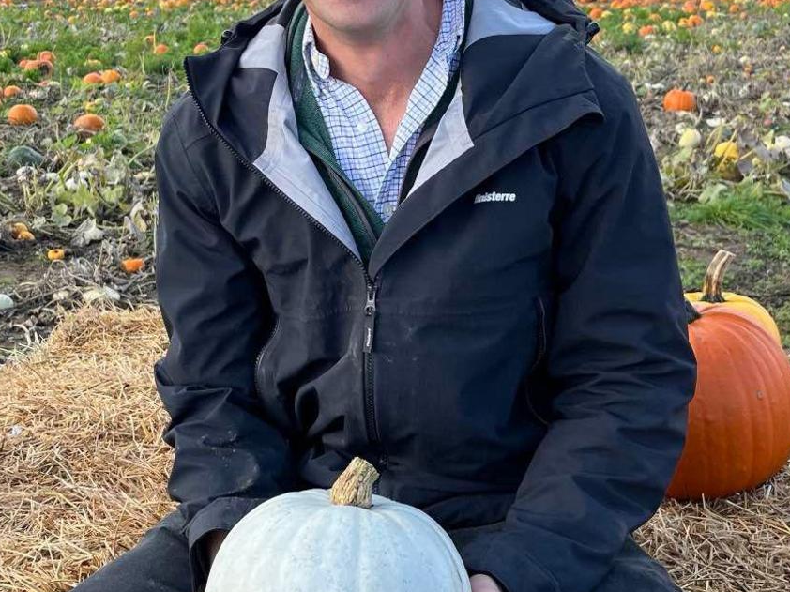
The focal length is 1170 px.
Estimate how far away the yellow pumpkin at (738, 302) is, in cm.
318.6
